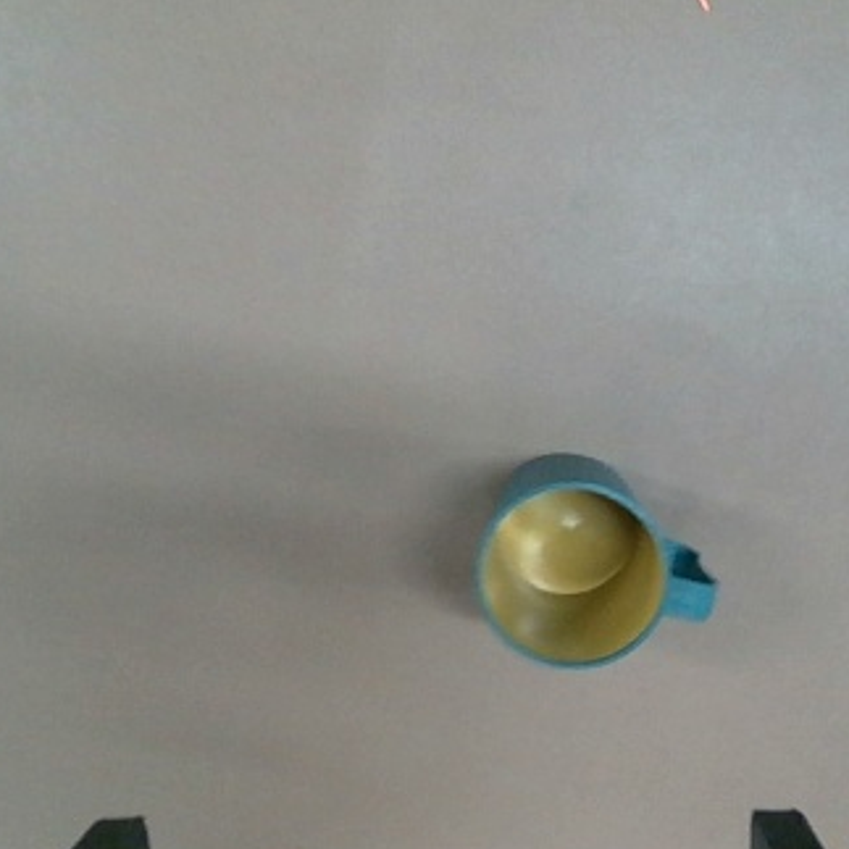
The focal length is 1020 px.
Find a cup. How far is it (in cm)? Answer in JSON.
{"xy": [579, 574], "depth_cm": 51.7}
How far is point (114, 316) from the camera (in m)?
0.51
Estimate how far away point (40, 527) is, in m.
0.53
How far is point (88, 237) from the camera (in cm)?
50.4
